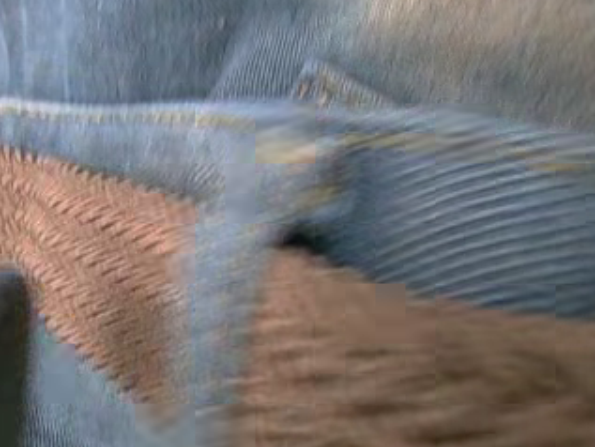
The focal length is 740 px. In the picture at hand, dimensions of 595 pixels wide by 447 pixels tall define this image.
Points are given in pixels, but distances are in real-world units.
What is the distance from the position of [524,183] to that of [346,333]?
2.9cm

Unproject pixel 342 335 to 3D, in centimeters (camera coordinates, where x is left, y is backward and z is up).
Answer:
(-0.4, -7.1, -1.1)

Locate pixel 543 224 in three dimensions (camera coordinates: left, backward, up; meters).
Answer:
(-0.026, -0.085, 0.000)

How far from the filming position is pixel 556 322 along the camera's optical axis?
7.5cm

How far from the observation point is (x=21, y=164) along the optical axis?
6.22 inches

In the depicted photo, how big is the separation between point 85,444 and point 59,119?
6.8cm

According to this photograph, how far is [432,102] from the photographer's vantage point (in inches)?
4.35

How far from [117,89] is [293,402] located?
103 mm

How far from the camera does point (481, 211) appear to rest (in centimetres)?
8.4

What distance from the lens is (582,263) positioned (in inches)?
3.39

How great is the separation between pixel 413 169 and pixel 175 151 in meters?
0.050

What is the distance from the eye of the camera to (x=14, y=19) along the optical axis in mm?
195

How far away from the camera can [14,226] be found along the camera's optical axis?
0.150 meters

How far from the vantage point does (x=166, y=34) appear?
0.149 metres

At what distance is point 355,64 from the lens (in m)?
0.123

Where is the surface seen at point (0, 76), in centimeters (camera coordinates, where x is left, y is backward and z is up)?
(8.2, -19.6, 4.1)

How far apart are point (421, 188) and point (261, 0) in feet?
0.222
